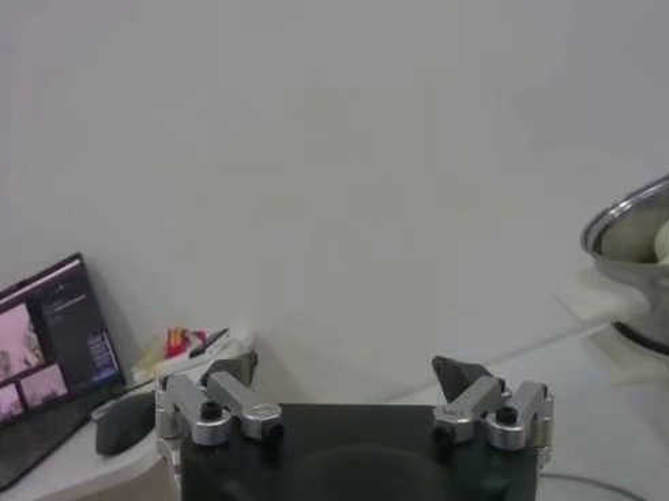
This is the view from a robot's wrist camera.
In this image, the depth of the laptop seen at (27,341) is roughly 81.2cm.
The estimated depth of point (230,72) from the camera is 69.2cm.
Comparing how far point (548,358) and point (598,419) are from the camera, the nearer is point (598,419).
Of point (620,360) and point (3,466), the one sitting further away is point (3,466).
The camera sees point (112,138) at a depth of 74.7cm.
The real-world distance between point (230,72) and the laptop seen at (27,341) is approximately 61.2cm.
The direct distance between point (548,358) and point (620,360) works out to 30.1cm.
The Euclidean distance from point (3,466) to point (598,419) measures 78.6cm.
